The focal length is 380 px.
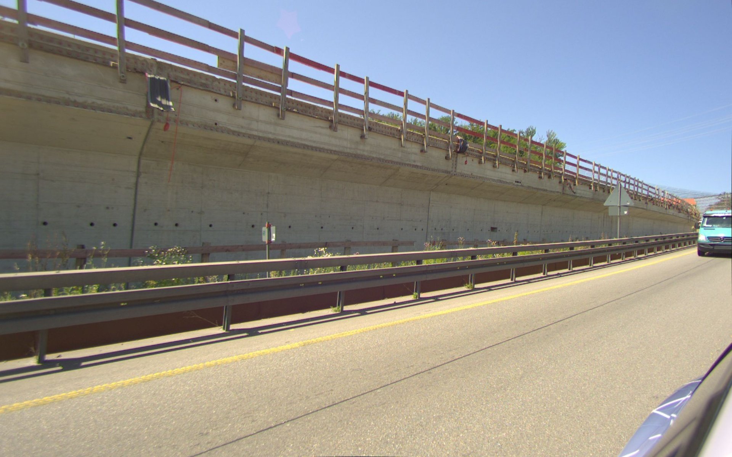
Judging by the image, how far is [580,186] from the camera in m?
22.0

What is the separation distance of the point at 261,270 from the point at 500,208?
1515 cm

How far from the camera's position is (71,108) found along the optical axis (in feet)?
22.2

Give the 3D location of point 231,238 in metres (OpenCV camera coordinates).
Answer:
(-3.33, 0.36, 9.73)

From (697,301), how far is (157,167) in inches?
461

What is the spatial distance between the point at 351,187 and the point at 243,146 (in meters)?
4.07

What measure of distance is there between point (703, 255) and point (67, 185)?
82.5 ft

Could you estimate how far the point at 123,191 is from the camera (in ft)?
26.8

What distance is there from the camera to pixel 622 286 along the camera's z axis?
920cm

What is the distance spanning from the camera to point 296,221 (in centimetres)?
1097

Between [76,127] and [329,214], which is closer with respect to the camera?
[76,127]

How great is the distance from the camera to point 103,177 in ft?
26.0

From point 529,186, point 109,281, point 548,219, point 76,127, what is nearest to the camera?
point 109,281

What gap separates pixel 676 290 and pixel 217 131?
11.0m

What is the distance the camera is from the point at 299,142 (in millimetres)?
9702

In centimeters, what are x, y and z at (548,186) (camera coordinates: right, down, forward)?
(953, -183, 1922)

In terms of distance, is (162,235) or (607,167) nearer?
(162,235)

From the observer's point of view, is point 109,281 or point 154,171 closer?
point 109,281

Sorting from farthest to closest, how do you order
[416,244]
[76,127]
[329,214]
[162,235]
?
1. [416,244]
2. [329,214]
3. [162,235]
4. [76,127]

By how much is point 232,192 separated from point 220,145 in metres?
1.30

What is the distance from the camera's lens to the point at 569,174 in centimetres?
2080

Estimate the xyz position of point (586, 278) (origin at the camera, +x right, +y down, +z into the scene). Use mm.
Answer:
(6333, 1472, 10640)

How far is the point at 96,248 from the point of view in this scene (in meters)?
6.58
